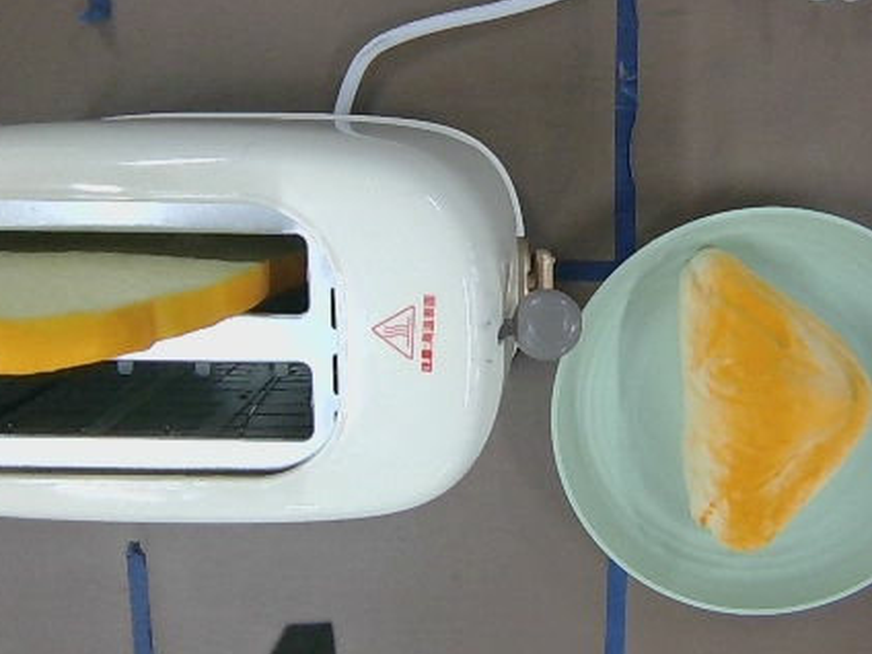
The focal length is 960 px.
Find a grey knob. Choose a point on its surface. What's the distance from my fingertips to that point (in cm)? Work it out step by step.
Where the fingertips would meet: at (619, 636), depth ~ 16.0 cm
Grey knob: at (548, 321), depth ~ 32.0 cm
Ahead = object depth - fingertip depth = 32.0 - 16.0 = 16.0 cm
Right of the fingertips ~ -1.2 cm
Down from the fingertips ~ -4.8 cm
Distance = sqrt(ahead**2 + right**2 + down**2) = sqrt(16.0**2 + (-1.2)**2 + (-4.8)**2) = 16.7 cm
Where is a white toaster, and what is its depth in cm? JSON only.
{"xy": [342, 400], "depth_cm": 30.4}
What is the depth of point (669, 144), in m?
0.44
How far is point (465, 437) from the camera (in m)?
0.31
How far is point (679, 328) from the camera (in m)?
0.45
